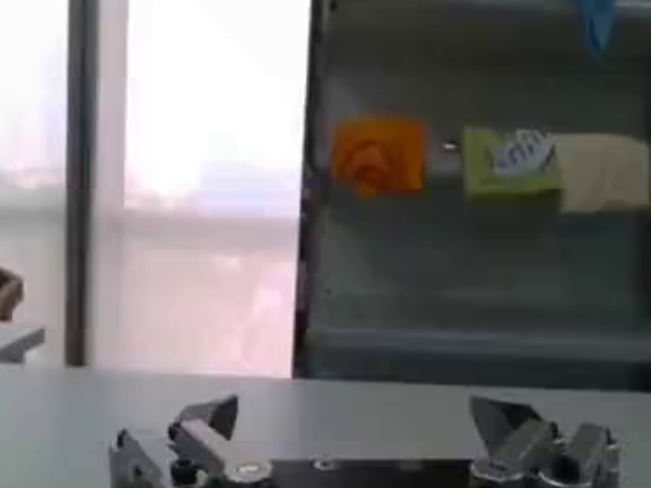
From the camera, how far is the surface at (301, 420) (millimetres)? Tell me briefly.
The surface at (301, 420) sits 516 mm from the camera.

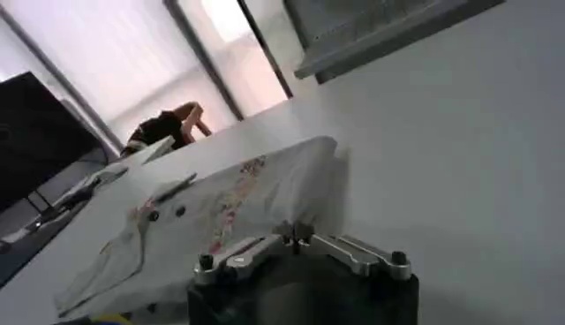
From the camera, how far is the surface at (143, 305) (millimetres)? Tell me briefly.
The surface at (143, 305) sits 261 mm from the camera.

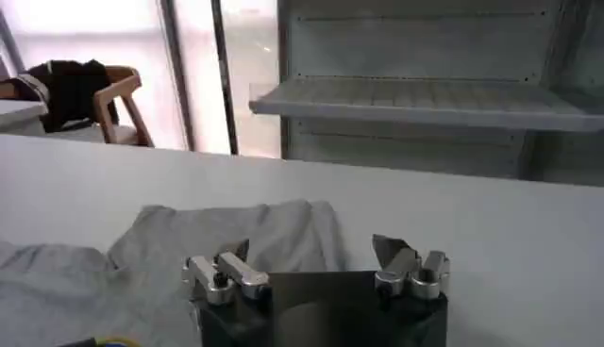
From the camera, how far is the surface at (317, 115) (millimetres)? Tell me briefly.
The surface at (317, 115) sits 906 mm from the camera.

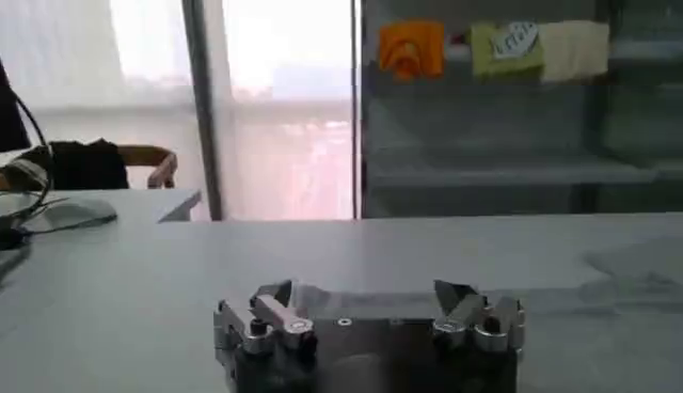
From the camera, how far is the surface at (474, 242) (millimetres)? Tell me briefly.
The surface at (474, 242) sits 468 mm from the camera.

